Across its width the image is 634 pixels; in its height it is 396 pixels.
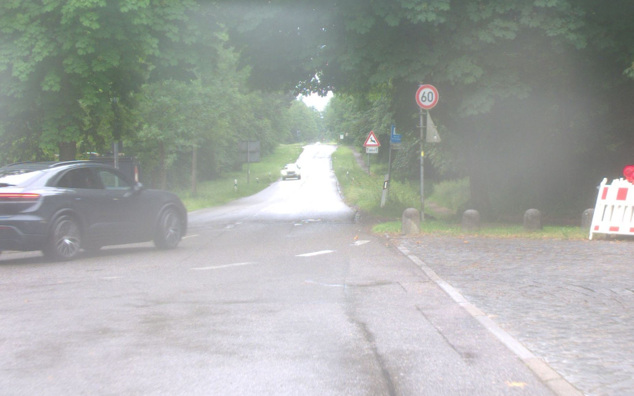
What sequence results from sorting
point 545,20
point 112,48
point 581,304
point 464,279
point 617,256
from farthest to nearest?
point 112,48, point 545,20, point 617,256, point 464,279, point 581,304

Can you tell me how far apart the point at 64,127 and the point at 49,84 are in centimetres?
669

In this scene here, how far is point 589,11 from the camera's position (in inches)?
1354

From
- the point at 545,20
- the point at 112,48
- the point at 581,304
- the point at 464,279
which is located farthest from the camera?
the point at 112,48

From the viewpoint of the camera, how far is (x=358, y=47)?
118ft

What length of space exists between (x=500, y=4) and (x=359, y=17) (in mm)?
3908

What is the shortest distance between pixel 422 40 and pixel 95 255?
14.8 metres

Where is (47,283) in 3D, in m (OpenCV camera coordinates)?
(-3.47, 1.09, 17.82)

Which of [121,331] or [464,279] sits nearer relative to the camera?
[121,331]

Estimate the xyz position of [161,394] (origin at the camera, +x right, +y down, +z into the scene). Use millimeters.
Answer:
(-1010, 1265, 8989)

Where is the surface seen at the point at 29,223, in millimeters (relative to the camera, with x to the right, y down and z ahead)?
(-4447, 398, 21407)

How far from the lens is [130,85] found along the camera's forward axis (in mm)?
42386

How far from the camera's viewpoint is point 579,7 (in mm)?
34233

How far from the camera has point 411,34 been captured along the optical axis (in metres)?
35.5

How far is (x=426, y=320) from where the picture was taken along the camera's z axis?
12.9 meters

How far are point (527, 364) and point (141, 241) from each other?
14.6 m

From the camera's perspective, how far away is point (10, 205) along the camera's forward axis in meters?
21.4

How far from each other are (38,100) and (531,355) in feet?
91.5

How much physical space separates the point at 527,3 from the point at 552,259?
14.9m

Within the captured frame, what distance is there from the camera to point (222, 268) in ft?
64.5

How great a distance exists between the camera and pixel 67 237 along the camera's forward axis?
22157mm

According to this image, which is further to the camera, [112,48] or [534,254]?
[112,48]

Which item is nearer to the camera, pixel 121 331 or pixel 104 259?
pixel 121 331
